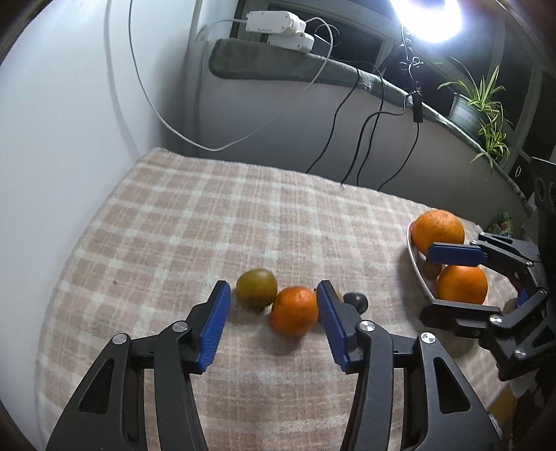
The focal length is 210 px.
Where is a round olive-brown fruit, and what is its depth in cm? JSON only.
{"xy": [257, 285], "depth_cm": 15.3}
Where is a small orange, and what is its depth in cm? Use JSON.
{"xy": [294, 315], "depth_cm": 13.9}
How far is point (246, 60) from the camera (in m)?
0.306
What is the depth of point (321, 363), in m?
0.140
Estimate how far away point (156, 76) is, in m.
0.231
